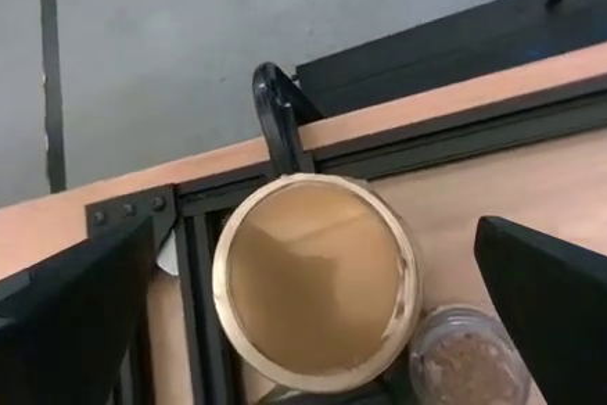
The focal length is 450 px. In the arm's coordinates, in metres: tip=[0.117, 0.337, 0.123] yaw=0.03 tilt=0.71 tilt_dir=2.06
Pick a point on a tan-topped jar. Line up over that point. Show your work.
Tan-topped jar: pixel (316, 280)
Spot straight below the gripper: (327, 245)
Error right in the picture ~ -0.004 m
Error up in the picture ~ -0.010 m
Picture right, in the arm's axes = (cos(yaw), sin(yaw)) = (cos(0.03), sin(0.03)) = (1.000, 0.030)
Picture up, in the arm's axes = (-sin(yaw), cos(yaw)) = (-0.030, 1.000)
Move = error right * picture right + error up * picture up = -0.004 * (1.000, 0.030) + (-0.010) * (-0.030, 1.000) = (-0.004, -0.010) m
Goal = tip + move = (0.117, 0.337) + (-0.004, -0.010) = (0.113, 0.327) m
Distance to move = sqrt((-0.004)**2 + (-0.010)**2) = 0.011 m
Lined up to begin with (within 0.02 m)? 0.011 < 0.02, so yes
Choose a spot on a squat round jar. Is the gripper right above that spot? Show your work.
Squat round jar: pixel (470, 354)
Spot straight below the gripper: (327, 245)
Error right in the picture ~ 0.037 m
Error up in the picture ~ -0.035 m
Picture right, in the arm's axes = (cos(yaw), sin(yaw)) = (cos(0.03), sin(0.03)) = (1.000, 0.030)
Picture up, in the arm's axes = (-sin(yaw), cos(yaw)) = (-0.030, 1.000)
Move = error right * picture right + error up * picture up = 0.037 * (1.000, 0.030) + (-0.035) * (-0.030, 1.000) = (0.038, -0.034) m
Goal = tip + move = (0.117, 0.337) + (0.038, -0.034) = (0.155, 0.303) m
Distance to move = sqrt(0.038**2 + (-0.034)**2) = 0.051 m
Lined up (within 0.02 m)? 0.051 >= 0.02, so no
